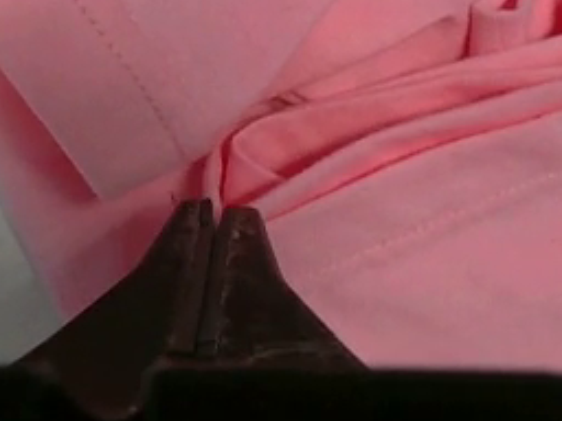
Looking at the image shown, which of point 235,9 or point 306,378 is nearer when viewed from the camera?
point 306,378

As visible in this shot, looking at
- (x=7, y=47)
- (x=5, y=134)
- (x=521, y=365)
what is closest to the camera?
(x=7, y=47)

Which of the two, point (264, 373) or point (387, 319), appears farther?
point (387, 319)

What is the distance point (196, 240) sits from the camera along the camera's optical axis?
0.125 metres

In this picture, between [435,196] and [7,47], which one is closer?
[7,47]

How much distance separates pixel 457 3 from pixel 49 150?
3.46 inches

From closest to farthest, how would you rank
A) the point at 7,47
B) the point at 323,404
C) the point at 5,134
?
the point at 323,404 → the point at 7,47 → the point at 5,134

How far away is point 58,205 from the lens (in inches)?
6.54

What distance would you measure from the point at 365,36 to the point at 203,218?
5.7 centimetres

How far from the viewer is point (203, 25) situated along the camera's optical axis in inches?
5.88

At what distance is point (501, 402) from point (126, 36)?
0.383 feet

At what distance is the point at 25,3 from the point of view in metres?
0.132

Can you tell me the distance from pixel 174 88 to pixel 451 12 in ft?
0.211

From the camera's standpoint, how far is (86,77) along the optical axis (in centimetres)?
13.9

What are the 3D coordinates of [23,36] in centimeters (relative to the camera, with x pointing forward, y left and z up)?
(13.4, 4.1, 2.8)

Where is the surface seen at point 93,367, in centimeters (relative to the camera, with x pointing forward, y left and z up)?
(8.1, 1.7, -1.4)

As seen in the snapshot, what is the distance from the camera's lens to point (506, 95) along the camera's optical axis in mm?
174

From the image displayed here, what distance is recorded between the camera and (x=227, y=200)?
6.52 inches

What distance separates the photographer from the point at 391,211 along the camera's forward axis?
0.567 ft

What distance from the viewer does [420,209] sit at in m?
0.176

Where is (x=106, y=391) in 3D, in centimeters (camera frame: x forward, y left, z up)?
(7.4, 1.5, -1.5)

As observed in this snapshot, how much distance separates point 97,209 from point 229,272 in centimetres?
6.5

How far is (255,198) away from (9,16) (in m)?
0.057
